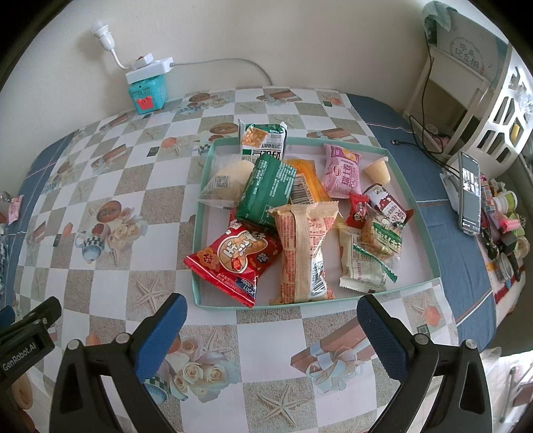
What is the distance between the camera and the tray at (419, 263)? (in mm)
The depth is 230 mm.
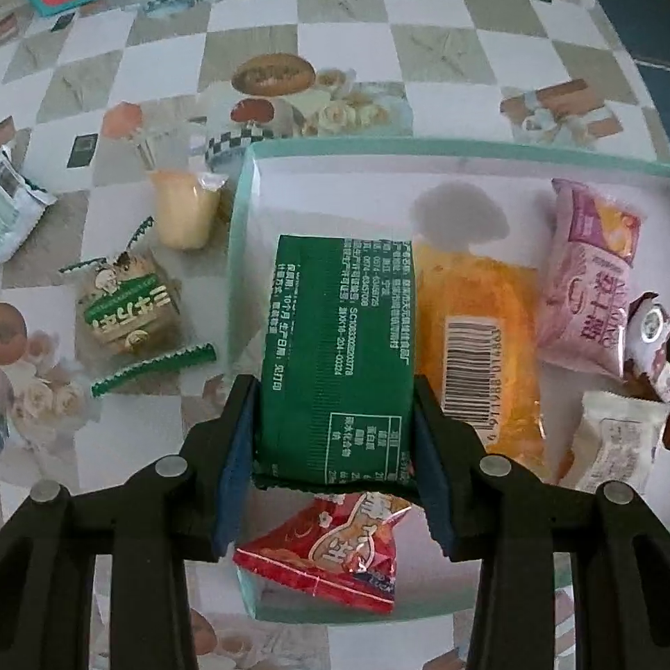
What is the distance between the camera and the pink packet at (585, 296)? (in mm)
The depth is 178 mm.
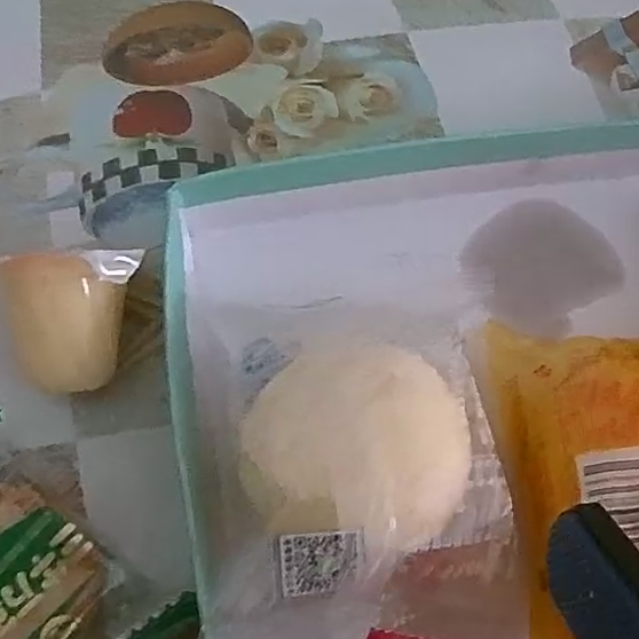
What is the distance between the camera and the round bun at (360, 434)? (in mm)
The depth is 153 mm.
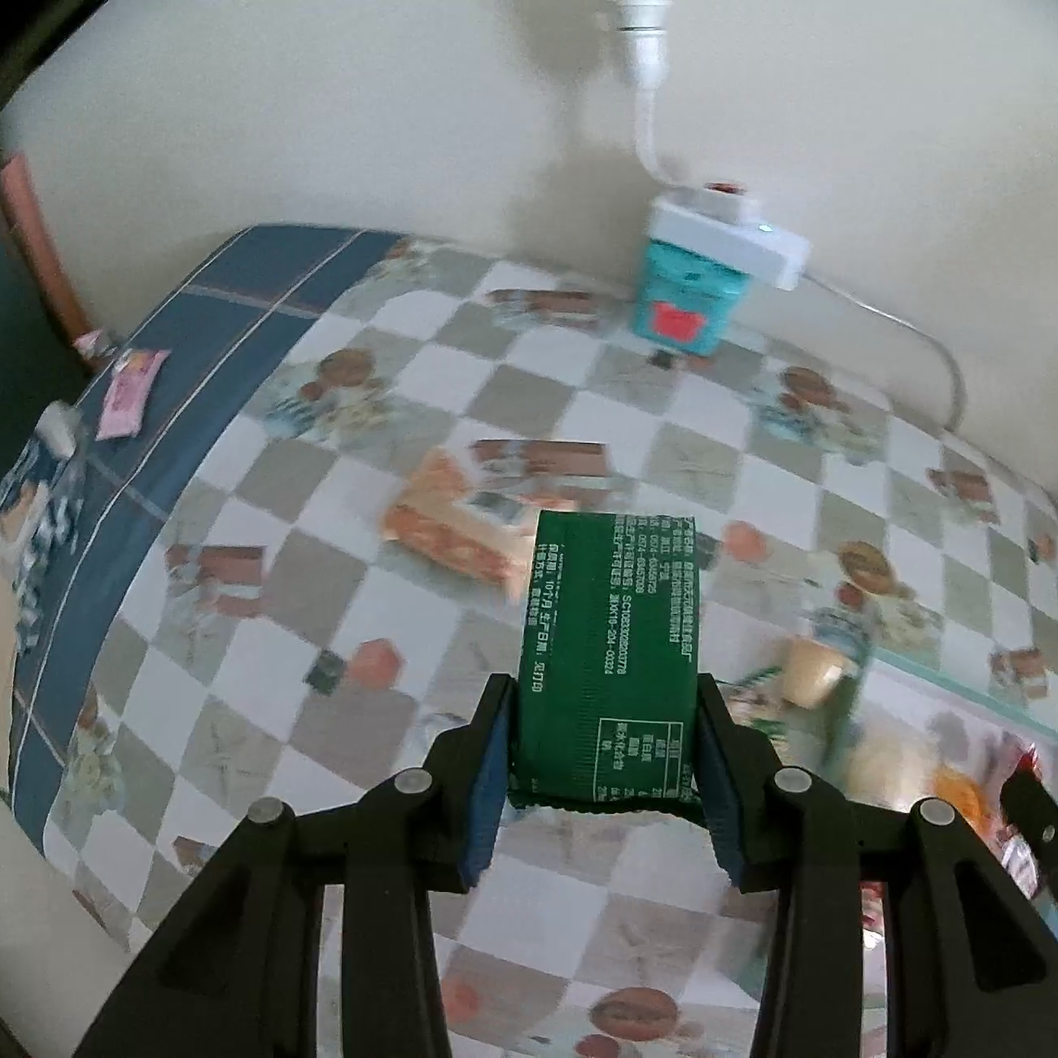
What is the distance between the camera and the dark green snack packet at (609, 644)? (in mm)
The depth is 109 mm.
